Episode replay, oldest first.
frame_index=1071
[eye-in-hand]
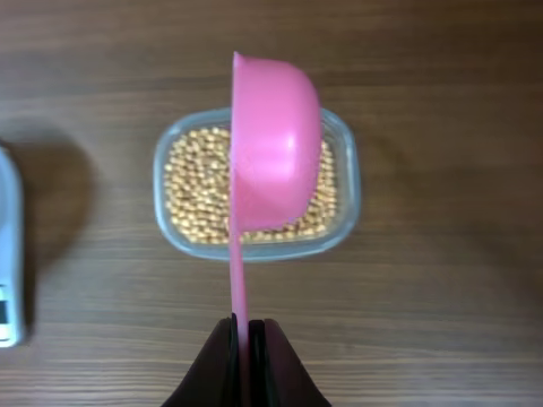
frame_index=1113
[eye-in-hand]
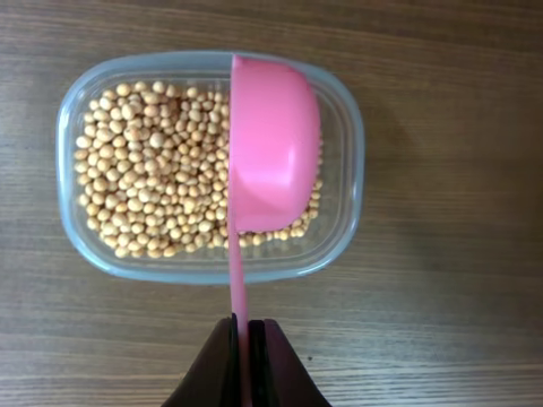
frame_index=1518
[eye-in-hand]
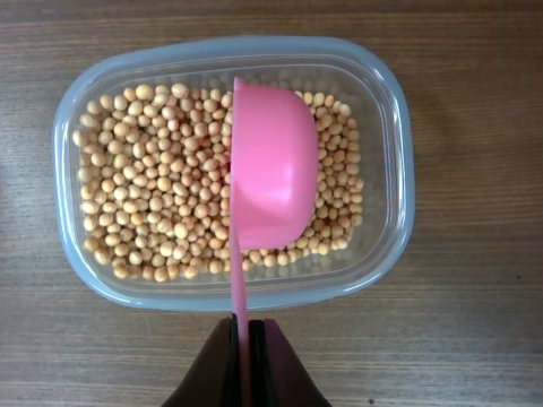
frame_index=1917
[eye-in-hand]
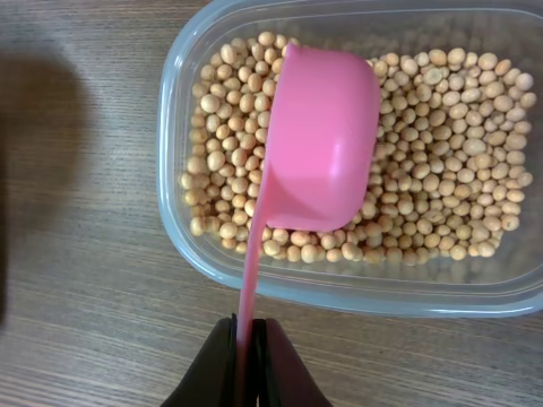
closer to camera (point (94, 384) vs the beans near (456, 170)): the beans near (456, 170)
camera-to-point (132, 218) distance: 23 cm
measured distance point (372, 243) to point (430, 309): 4 cm
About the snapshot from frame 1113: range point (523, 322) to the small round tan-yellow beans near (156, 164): 32 cm
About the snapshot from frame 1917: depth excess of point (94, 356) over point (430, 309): 10 cm
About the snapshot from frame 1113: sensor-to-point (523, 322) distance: 32 cm
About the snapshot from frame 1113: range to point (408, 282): 30 cm
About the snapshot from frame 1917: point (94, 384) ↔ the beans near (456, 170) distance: 25 cm
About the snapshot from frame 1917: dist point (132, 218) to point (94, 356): 10 cm
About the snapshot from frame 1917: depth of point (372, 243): 16 cm
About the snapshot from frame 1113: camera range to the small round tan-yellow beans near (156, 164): 19 cm
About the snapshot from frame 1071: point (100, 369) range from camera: 34 cm
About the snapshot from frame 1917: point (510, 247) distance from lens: 15 cm
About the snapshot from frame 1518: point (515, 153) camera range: 24 cm
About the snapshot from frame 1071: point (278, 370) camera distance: 7 cm
